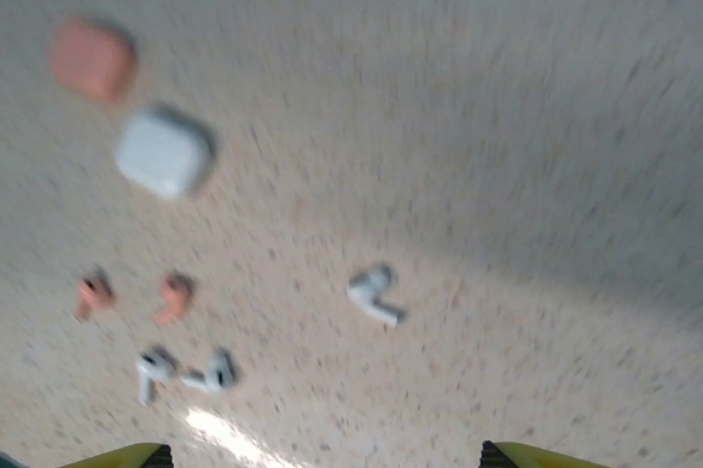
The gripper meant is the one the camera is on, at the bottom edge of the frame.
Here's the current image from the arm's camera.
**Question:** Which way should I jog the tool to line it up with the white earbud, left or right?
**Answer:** right

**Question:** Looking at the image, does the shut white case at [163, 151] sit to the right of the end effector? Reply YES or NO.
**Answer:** NO

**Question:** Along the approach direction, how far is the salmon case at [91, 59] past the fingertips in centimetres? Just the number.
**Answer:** 26.1

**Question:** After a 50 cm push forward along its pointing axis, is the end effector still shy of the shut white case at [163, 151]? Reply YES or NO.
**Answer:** NO

